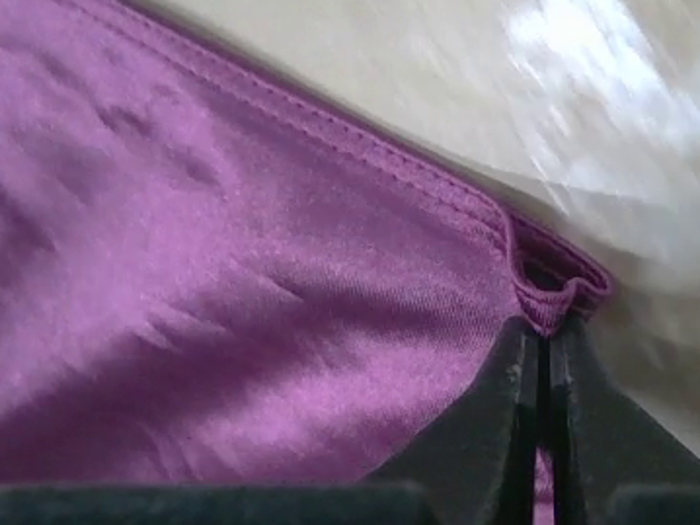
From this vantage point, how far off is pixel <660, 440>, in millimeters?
In camera coordinates, pixel <660, 440> has a depth of 86 millimeters.
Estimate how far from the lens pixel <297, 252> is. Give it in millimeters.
In this image, the depth of pixel <297, 252> is roughly 185 millimeters.
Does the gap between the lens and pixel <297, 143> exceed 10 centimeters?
Yes.
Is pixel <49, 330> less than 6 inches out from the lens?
No.
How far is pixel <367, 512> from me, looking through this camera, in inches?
Seen from the camera, pixel <367, 512> lies at a depth of 1.4 inches.
